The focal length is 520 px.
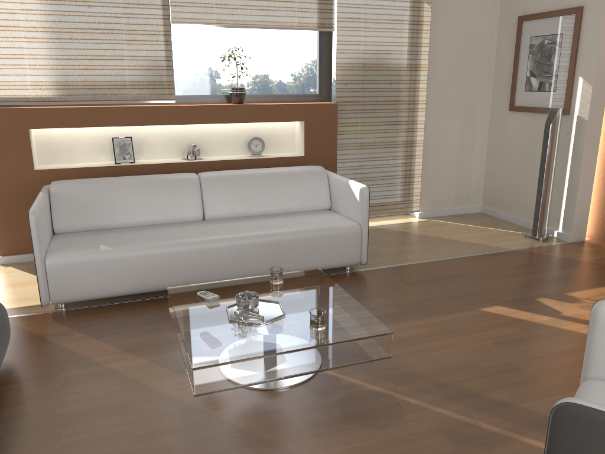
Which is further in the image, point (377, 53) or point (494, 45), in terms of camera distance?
point (494, 45)

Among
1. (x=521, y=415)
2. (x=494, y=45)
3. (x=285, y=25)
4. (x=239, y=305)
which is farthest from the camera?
(x=494, y=45)

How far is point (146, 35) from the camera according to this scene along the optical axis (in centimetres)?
419

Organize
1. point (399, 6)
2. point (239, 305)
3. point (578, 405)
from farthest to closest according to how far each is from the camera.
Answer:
1. point (399, 6)
2. point (239, 305)
3. point (578, 405)

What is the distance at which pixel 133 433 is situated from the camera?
215cm

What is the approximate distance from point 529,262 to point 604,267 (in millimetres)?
541

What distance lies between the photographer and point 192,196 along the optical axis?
3962 millimetres

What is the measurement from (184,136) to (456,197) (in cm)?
293

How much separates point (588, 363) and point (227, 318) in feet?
4.98

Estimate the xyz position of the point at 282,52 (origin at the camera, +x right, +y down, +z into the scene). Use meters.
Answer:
(-0.19, -1.62, 4.86)

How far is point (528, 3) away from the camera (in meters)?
4.90

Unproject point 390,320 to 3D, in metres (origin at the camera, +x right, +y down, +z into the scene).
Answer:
(0.53, 0.56, 3.16)

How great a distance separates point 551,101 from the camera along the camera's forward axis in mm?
4745

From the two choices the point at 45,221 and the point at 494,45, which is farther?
the point at 494,45

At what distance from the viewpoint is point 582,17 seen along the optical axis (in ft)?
14.3

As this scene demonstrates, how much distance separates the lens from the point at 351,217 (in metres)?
4.00

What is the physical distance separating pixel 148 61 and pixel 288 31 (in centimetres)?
135

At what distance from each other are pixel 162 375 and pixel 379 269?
1967 millimetres

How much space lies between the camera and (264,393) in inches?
95.4

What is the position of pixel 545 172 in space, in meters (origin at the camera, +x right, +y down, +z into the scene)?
(2.14, -0.48, 4.61)

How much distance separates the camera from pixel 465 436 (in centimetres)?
213

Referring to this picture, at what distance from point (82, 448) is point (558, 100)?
14.9ft

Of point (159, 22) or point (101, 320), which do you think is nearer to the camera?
point (101, 320)
